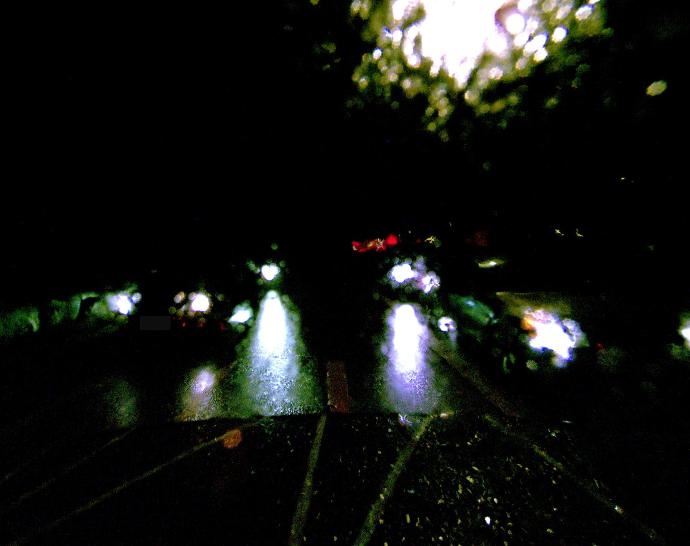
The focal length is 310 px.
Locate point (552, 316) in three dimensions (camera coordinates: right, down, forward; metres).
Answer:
(2.42, 0.50, 3.90)

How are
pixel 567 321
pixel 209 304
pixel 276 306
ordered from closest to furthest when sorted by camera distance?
pixel 567 321 → pixel 209 304 → pixel 276 306

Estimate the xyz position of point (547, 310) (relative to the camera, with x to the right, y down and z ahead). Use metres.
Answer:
(2.45, 0.45, 4.05)

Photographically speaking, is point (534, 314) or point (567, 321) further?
point (534, 314)

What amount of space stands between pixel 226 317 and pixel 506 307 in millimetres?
4913

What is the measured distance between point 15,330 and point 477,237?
3342 cm

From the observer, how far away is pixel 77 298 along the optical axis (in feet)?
22.9

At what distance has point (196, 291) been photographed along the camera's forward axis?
224 inches

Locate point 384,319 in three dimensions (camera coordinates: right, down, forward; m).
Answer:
(0.95, 1.15, 7.93)

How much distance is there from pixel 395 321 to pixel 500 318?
3.67 m

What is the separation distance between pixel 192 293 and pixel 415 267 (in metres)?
7.35

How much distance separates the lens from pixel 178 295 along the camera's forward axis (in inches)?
209

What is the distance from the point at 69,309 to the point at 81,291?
679 mm

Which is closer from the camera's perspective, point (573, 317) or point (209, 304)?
point (573, 317)

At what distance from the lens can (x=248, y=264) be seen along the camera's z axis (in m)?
8.35

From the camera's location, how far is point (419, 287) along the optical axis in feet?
33.6

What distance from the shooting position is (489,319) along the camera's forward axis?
4.27 metres

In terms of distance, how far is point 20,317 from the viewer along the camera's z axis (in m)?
5.57

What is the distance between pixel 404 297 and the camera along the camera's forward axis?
11.4m

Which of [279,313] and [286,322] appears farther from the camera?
[279,313]

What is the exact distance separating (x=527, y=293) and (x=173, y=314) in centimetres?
585

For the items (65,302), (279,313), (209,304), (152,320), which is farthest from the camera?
(279,313)

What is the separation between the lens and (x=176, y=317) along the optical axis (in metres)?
5.17
